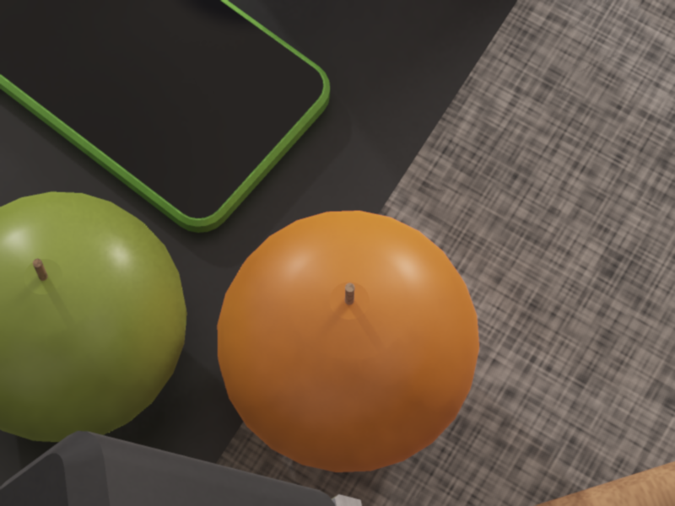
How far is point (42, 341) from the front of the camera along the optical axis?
464mm

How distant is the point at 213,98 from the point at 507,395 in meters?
0.13

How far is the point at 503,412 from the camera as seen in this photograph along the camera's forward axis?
0.52m

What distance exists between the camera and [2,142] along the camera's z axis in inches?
21.83

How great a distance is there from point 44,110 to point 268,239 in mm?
105

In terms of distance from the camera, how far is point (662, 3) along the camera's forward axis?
0.57 meters

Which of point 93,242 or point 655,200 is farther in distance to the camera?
point 655,200

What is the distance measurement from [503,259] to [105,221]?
13.1 centimetres

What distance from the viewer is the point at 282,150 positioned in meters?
0.55

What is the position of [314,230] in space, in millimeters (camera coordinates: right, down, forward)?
(-6, -6, 478)

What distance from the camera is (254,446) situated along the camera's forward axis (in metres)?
0.52

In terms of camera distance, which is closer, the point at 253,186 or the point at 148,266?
the point at 148,266

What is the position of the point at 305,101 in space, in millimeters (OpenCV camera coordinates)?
(-10, -48, 551)

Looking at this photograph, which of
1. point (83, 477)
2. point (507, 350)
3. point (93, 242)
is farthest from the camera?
point (507, 350)

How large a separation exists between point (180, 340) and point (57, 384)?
4.1cm

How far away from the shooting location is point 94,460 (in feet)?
0.78

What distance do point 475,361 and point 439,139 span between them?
9.7 cm

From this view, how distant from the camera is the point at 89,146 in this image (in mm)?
546

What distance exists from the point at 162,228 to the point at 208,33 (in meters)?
0.07

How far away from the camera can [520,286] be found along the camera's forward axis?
537 mm

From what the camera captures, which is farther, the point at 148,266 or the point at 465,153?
the point at 465,153

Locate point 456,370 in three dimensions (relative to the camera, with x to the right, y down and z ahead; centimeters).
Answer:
(3.3, 3.2, 47.3)

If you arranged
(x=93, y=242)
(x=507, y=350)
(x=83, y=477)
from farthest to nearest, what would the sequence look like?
(x=507, y=350), (x=93, y=242), (x=83, y=477)
